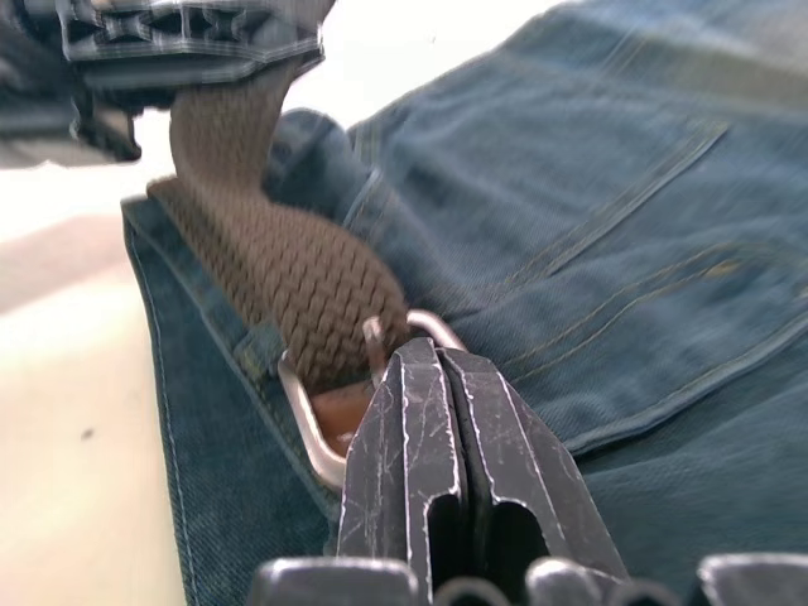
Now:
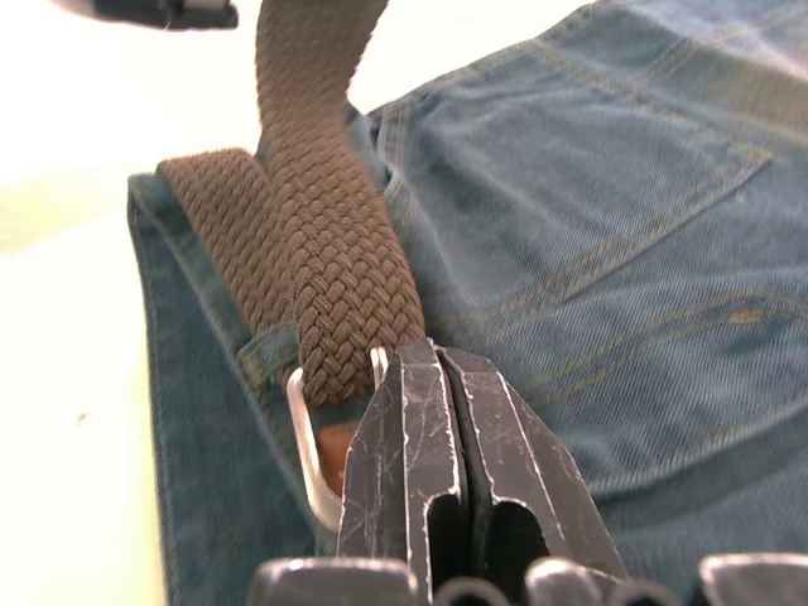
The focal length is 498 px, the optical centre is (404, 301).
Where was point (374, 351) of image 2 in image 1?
[365, 324]
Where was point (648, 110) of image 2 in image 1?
[607, 100]
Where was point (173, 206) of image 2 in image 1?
[167, 225]
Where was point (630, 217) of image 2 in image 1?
[602, 196]
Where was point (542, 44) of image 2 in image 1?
[499, 55]
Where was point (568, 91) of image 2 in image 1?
[530, 93]
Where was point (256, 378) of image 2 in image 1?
[255, 371]
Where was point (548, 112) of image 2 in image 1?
[513, 113]
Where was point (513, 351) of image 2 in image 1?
[503, 325]
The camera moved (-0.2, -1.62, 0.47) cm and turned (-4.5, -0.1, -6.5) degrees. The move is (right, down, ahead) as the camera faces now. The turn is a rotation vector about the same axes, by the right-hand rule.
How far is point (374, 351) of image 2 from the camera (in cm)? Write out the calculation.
Same point in image 1: (365, 324)
Lens distortion: small
With the camera's turn undone = (365, 324) rotated by (4.5, 0.1, 6.5) degrees = (366, 280)
Shift in y = 280 − 351 = -71 px
Pixels from centre = 280 − 301 = -21 px
Depth = (focal length × move down − pixels from centre × move ahead) / shift = (498 × (-1.62) − (-21) × 0.47) / (-71) = (-806.76 − (-9.87)) / (-71) = -796.89 / (-71) = 11.2 cm
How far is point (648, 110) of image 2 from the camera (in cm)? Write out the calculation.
Same point in image 1: (607, 100)
Lens distortion: small
With the camera's turn undone = (607, 100) rotated by (4.5, 0.1, 6.5) degrees = (639, 78)
Shift in y = 78 − 110 = -32 px
Pixels from centre = 78 − 301 = -223 px
Depth = (focal length × move down − pixels from centre × move ahead) / shift = (498 × (-1.62) − (-223) × 0.47) / (-32) = (-806.76 − (-104.81)) / (-32) = -701.95 / (-32) = 21.9 cm
